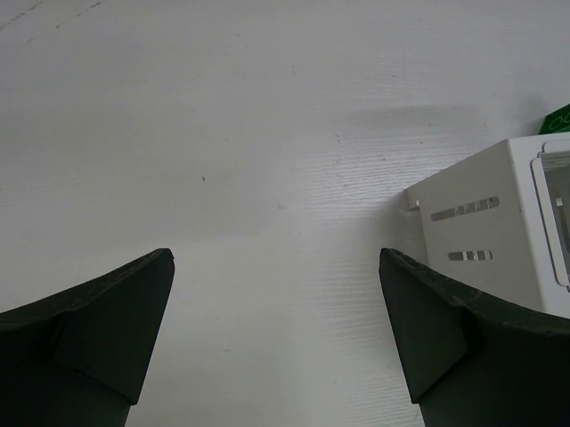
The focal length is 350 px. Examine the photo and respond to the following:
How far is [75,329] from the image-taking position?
8.4cm

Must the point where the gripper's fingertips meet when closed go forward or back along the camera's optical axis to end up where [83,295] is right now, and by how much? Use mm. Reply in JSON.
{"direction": "back", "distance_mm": 56}

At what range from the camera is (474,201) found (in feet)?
0.69

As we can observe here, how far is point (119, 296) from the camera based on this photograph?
0.345 ft

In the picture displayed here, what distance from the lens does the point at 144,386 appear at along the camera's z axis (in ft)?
0.89

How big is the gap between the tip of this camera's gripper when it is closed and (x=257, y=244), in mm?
146

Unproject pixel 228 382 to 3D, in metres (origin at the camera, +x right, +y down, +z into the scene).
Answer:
(-0.047, 0.132, 0.278)

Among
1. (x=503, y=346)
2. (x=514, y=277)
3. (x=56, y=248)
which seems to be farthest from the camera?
(x=56, y=248)

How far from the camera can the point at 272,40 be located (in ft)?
1.05

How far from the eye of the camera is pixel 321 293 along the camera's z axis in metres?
0.29

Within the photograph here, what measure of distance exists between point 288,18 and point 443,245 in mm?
248

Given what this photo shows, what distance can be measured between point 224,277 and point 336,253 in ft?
0.31

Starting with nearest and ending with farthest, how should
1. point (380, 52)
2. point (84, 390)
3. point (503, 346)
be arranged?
point (503, 346)
point (84, 390)
point (380, 52)

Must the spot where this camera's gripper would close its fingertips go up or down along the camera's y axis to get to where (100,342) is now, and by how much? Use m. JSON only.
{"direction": "down", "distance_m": 0.018}

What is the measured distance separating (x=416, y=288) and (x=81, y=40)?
1.147 feet

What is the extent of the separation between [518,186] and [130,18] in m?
0.34

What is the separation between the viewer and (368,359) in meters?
0.29

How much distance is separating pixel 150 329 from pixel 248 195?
0.602ft

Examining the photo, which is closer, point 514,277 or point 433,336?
point 433,336

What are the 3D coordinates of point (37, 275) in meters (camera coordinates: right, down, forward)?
(-0.200, 0.046, 0.277)

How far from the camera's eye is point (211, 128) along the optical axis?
30.5 centimetres

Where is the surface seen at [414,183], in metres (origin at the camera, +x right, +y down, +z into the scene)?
(0.114, -0.031, 0.312)

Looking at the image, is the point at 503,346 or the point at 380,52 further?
the point at 380,52

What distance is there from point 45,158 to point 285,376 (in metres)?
0.27

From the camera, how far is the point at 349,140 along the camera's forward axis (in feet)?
1.03

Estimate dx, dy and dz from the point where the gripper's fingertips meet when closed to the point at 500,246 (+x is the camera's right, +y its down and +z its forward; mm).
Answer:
(126, 0, 44)

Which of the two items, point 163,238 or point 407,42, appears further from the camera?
point 407,42
